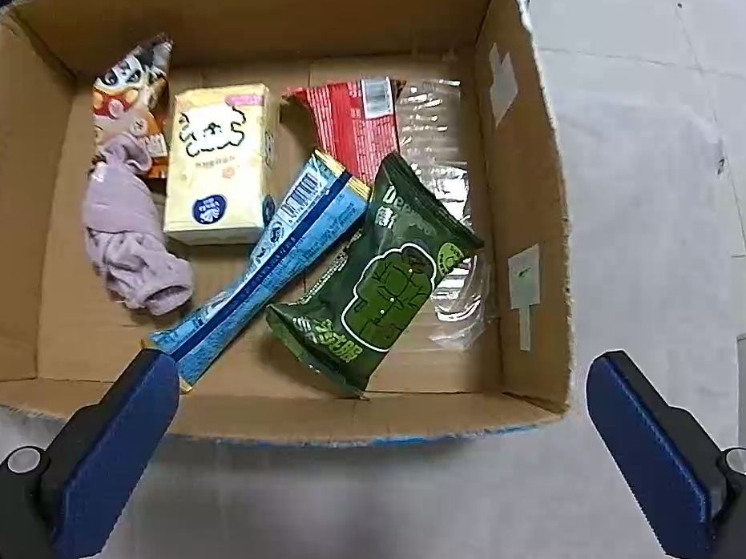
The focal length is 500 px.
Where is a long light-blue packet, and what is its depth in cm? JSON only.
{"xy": [273, 271], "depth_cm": 25.6}
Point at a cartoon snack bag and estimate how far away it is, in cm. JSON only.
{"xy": [133, 94], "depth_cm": 27.2}
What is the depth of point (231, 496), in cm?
25.2
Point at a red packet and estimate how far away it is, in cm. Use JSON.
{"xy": [353, 122], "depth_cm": 28.7}
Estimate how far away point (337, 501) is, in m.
0.26
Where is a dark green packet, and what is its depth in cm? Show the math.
Location: (377, 291)
Opposite edges: (302, 364), (437, 198)
Apparent span = √((437 - 302)² + (364 - 198)²) = 214 px
Real span ≈ 11.1 cm
Depth = focal length × real span / apparent span = 500 × 11.1 / 214 = 25.9 cm
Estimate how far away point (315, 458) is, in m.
0.26
